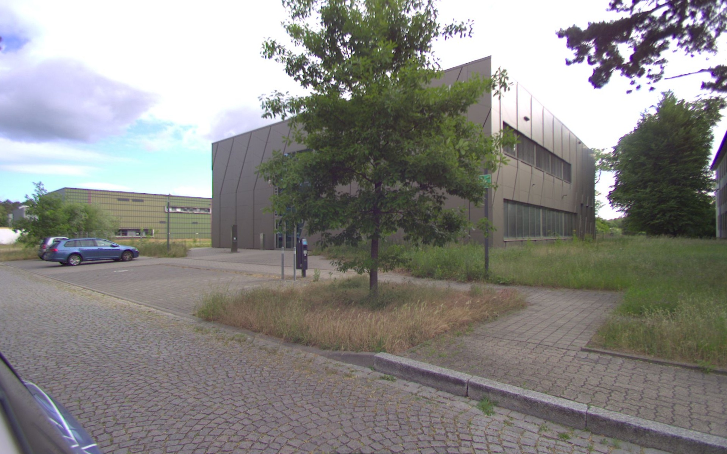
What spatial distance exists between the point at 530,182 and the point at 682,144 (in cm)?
2875

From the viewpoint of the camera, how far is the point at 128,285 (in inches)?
503

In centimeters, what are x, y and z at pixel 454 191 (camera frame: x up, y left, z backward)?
(59, -170, -667)

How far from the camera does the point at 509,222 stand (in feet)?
68.5

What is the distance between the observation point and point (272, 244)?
30.2 meters

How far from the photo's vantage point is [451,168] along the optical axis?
588 centimetres

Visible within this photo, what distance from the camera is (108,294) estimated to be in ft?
35.9

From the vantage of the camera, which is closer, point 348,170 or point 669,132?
point 348,170

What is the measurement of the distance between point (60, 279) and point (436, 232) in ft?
51.7

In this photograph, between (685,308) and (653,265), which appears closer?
(685,308)

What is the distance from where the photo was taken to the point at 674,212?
127ft

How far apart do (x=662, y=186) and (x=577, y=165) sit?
12.5m

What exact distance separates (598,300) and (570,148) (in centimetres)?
2860

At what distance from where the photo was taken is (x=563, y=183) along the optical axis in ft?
98.4

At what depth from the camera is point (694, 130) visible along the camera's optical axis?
38073mm

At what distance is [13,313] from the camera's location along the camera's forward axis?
7.53 meters

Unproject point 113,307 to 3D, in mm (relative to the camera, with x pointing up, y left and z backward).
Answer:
(-1816, 5552, -8598)

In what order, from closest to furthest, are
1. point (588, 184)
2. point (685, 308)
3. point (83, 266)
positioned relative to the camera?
point (685, 308)
point (83, 266)
point (588, 184)

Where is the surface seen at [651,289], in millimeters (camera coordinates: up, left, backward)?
(-1207, -5746, -7399)

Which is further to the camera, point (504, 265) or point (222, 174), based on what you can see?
point (222, 174)

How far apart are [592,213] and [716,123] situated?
58.3ft

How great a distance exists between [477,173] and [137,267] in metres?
18.7

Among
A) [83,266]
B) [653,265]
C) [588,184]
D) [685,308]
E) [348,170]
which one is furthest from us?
[588,184]
